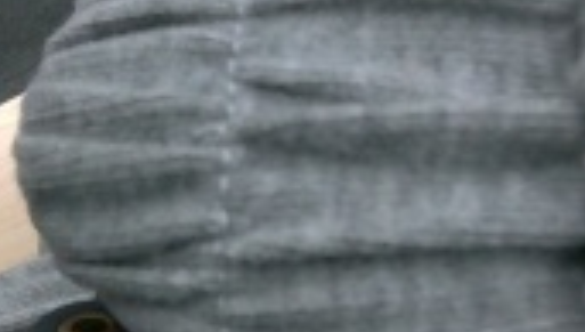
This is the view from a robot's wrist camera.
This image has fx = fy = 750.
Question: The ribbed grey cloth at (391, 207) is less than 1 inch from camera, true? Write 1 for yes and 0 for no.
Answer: 0

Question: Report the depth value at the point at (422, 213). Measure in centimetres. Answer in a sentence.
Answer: The point at (422, 213) has a depth from the camera of 6.2 centimetres.

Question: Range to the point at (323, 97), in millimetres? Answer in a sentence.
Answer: From the lens, the point at (323, 97) is about 66 millimetres away.

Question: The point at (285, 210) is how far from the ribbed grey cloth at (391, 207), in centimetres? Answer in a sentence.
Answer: The segment joining the ribbed grey cloth at (391, 207) and the point at (285, 210) has a length of 0.9 centimetres.

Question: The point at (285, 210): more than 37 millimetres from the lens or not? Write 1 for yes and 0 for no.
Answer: 1

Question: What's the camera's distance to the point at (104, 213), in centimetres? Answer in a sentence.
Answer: The range from the camera to the point at (104, 213) is 7.2 centimetres.

